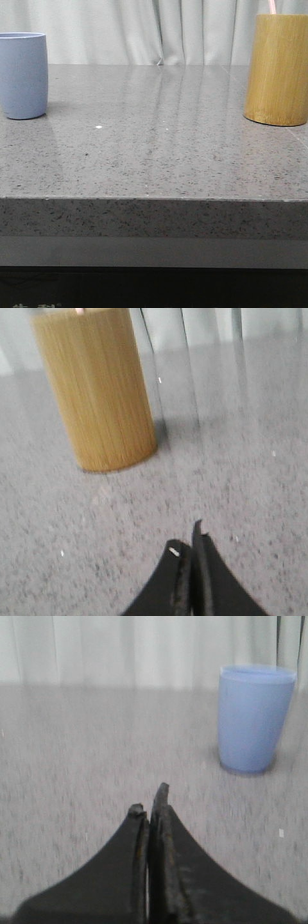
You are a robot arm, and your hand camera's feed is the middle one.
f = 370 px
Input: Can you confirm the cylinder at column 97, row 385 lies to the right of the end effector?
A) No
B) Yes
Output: A
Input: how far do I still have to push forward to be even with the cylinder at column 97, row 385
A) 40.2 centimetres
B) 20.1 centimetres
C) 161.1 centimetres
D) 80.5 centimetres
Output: B
